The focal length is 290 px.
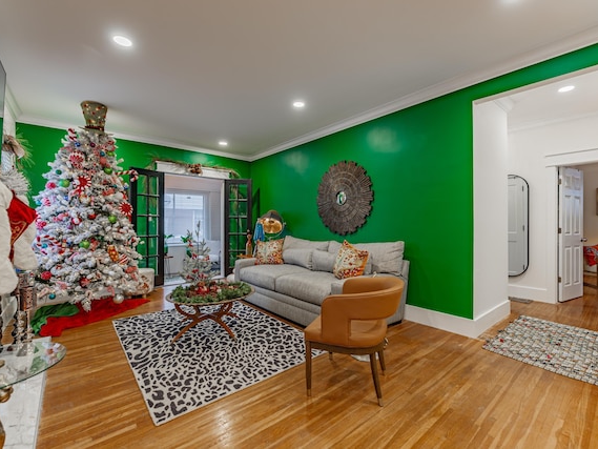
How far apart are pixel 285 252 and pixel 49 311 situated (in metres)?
3.16

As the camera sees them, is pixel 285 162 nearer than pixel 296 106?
No

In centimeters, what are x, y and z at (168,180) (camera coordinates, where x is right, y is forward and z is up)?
(-295, 663, 101)

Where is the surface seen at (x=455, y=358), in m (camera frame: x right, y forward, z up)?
(1.43, 2.54, -1.21)

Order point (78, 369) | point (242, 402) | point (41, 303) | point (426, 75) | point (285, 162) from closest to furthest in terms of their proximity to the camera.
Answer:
point (242, 402) → point (78, 369) → point (426, 75) → point (41, 303) → point (285, 162)

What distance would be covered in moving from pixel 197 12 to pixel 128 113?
265cm

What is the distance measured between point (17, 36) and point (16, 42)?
12 centimetres

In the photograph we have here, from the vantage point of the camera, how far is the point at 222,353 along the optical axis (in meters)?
2.66

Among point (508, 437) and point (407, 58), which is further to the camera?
point (407, 58)

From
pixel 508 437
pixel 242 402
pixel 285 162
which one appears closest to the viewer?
pixel 508 437

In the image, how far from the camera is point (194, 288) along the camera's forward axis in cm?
312

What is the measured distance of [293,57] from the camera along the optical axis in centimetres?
271

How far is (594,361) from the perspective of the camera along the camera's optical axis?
7.84 ft

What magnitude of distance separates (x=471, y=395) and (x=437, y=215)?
190 cm

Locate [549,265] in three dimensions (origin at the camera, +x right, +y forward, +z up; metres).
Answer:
(3.80, 4.18, -0.62)

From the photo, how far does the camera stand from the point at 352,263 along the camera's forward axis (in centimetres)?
343

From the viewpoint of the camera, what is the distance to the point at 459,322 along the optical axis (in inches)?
120

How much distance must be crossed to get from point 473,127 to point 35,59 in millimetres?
4453

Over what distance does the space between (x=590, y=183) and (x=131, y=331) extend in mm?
8928

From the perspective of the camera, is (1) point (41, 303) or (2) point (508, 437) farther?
(1) point (41, 303)

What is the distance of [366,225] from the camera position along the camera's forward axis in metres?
4.13

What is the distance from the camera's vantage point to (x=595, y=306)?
392 centimetres

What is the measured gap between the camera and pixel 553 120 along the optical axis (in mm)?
4087
